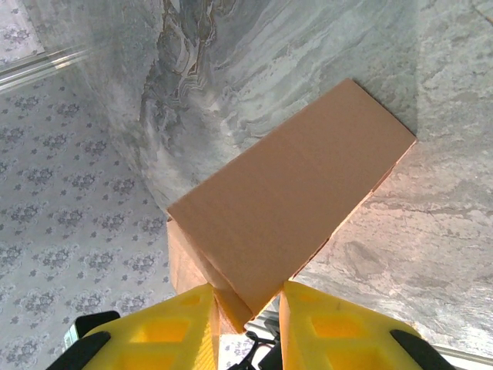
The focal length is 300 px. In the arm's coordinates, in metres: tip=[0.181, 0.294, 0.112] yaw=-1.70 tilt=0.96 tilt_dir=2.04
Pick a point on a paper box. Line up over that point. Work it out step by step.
Paper box: pixel (293, 208)
Going straight down, the gripper lands at: (415, 149)
Gap right in the image: about -0.010 m
Gap up in the image: about 0.014 m (as if seen from straight overhead; perspective puts the point's pixel below the landing spot)
Image right, in the arm's axes = (cos(yaw), sin(yaw)) = (cos(-1.70), sin(-1.70)) = (-0.129, -0.992)
Image up, in the arm's axes = (-sin(yaw), cos(yaw)) = (0.992, -0.129)
Move = gap right * image right + gap up * image up = -0.010 * (-0.129, -0.992) + 0.014 * (0.992, -0.129) = (0.015, 0.008) m
Goal = tip + move = (0.181, 0.294) + (0.015, 0.008) = (0.196, 0.302) m
Length of the move = sqrt(0.015^2 + 0.008^2) = 0.017 m
Lined up to begin with (within 0.02 m)? 0.017 < 0.02, so yes
